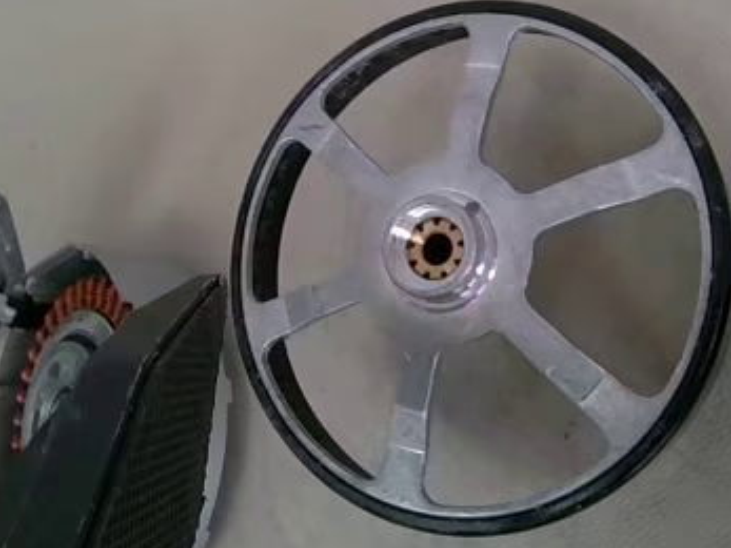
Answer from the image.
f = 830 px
camera-to-point (481, 412) distance:
14.5cm
distance from point (727, 294) to point (584, 28):
4.4cm
greater camera distance (point (293, 321), point (727, 294)):
point (293, 321)
point (416, 327) depth from viewpoint:
12.8cm
